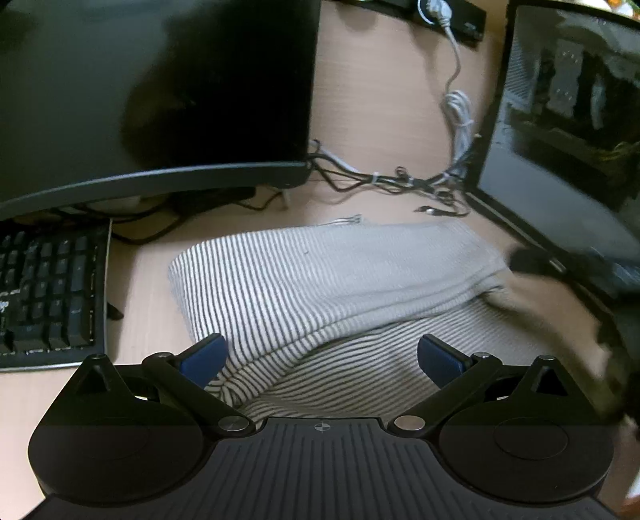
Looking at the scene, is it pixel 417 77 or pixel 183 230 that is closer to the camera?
pixel 183 230

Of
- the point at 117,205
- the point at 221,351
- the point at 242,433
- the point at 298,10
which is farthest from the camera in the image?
the point at 117,205

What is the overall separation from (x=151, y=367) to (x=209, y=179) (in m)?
0.16

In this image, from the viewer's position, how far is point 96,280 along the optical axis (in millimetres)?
182

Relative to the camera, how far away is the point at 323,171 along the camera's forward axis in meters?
0.43

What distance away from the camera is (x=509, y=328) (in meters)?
0.24

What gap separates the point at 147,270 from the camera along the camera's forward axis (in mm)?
254

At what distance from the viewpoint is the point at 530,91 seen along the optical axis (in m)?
0.32

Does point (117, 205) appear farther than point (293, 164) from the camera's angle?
Yes

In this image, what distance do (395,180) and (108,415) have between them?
0.49m

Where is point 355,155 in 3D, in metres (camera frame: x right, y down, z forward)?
(0.055, -0.178, 0.454)

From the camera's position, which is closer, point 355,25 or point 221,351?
point 221,351

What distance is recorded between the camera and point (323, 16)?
308mm

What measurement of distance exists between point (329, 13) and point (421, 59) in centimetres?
17.0

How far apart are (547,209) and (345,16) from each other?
0.40 meters

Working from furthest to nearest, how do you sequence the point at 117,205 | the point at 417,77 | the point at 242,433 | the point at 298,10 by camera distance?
the point at 417,77 → the point at 117,205 → the point at 298,10 → the point at 242,433

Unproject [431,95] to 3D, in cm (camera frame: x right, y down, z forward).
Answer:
(18.8, -29.3, 42.9)

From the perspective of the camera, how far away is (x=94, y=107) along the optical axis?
0.14 m

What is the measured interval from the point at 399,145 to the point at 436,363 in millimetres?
437

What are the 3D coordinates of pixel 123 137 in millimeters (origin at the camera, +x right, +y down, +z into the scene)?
(-138, -91, 162)

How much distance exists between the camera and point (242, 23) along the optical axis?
0.490 ft

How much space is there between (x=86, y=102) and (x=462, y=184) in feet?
1.84

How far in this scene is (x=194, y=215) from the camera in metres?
0.34
